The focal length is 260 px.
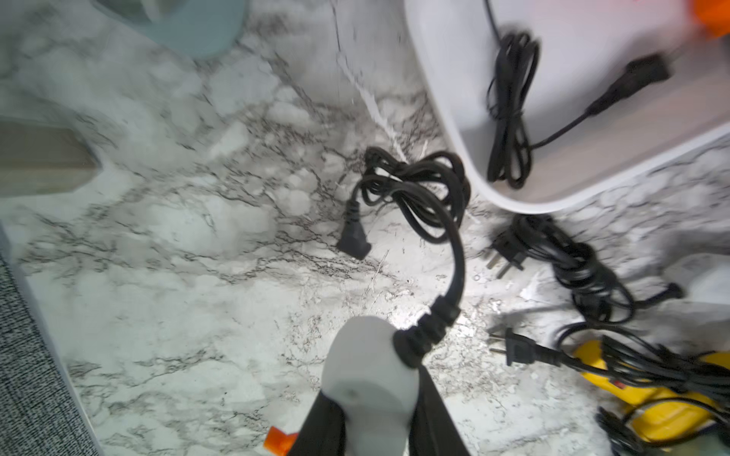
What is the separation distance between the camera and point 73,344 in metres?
0.269

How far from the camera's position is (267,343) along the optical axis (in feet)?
0.835

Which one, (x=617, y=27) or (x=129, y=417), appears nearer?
(x=617, y=27)

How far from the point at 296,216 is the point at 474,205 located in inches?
5.95

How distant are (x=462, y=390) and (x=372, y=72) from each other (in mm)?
282

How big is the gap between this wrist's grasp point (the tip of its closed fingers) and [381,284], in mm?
138

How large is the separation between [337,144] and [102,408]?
1.260 feet

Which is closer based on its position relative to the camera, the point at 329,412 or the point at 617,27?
the point at 329,412

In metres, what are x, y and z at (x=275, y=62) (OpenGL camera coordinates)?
(-0.074, 0.122, -0.195)

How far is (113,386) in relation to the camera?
27.9 cm

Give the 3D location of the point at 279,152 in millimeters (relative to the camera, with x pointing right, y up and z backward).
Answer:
(-77, 62, -211)

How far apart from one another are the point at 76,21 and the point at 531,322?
43.8 cm

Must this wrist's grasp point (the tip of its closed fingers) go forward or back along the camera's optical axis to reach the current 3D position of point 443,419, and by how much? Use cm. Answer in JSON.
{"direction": "back", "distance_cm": 2.9}

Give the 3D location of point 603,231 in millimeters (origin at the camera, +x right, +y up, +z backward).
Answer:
(190, 1, -211)

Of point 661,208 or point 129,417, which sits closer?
point 661,208

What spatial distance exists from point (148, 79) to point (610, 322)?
0.427 m

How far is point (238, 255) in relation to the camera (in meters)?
0.234

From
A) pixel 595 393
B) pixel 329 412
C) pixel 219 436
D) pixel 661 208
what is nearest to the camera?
pixel 329 412

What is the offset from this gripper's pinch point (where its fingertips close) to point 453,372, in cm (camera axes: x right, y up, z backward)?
(7.9, -7.7, -15.4)

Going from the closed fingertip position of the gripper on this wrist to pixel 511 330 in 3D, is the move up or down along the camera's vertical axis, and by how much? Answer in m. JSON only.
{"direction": "down", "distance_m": 0.032}

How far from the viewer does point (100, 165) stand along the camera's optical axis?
0.221 meters

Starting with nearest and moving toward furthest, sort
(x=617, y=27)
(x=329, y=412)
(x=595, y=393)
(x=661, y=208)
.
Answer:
(x=329, y=412) → (x=617, y=27) → (x=661, y=208) → (x=595, y=393)

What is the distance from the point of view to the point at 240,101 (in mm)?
203

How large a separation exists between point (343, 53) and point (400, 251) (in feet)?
0.499

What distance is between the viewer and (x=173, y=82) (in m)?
0.202

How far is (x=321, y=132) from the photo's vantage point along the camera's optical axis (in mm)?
205

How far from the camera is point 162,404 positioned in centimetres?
28.1
